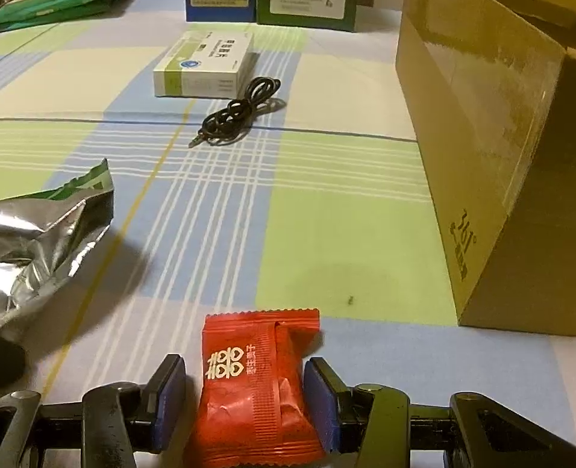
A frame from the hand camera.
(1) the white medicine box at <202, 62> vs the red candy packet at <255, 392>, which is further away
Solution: Probably the white medicine box.
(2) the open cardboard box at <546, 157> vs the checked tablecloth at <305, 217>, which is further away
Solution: Probably the checked tablecloth.
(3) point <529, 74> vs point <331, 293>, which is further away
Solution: Probably point <331, 293>.
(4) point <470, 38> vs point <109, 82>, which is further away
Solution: Probably point <109, 82>.
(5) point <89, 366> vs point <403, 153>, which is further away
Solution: Probably point <403, 153>.
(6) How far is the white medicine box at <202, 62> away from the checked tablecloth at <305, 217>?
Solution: About 18.9 cm apart.
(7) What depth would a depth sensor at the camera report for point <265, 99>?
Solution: 33.7 cm, roughly.
